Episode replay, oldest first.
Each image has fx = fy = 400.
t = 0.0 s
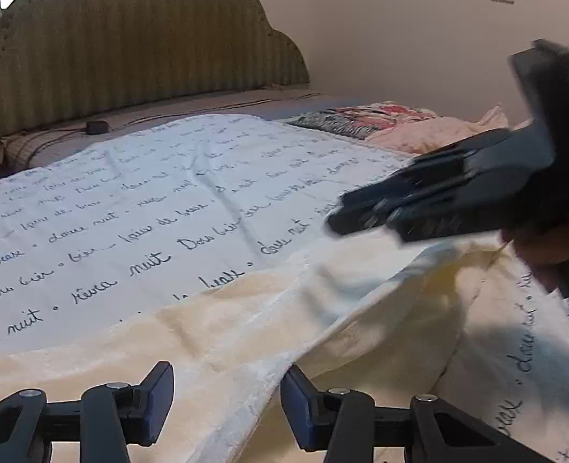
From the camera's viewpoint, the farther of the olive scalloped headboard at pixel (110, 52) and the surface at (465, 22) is the surface at (465, 22).
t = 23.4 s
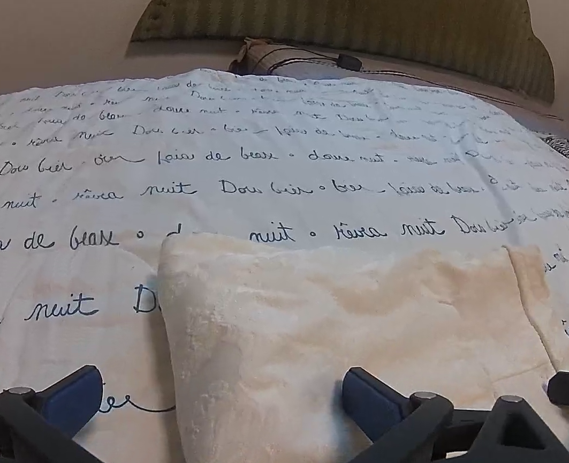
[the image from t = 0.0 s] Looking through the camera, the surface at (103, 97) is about 5ft away.
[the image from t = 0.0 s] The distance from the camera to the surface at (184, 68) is 5ft.
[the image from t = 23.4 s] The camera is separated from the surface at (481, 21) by 5ft.
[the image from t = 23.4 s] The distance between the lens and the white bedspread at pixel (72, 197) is 1ft.
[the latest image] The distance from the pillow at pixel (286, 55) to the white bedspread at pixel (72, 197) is 3ft.
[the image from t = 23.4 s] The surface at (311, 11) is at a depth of 4ft.
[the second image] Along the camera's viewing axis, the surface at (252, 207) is 1ft out.
